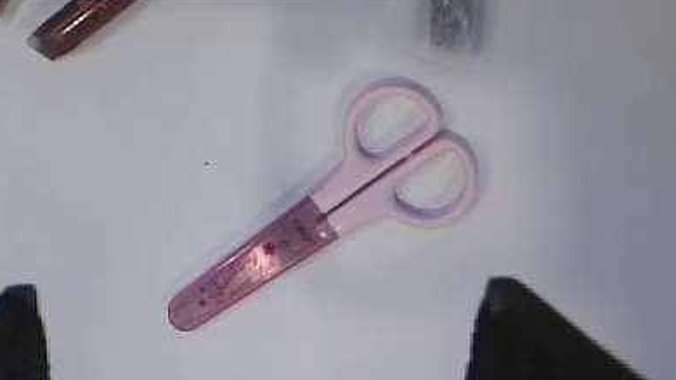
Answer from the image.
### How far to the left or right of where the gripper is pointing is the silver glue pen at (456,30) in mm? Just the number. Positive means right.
72

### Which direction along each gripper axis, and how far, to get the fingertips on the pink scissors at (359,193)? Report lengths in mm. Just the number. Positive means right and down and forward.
(40, 71, 161)

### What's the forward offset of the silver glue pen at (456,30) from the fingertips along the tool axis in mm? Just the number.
173

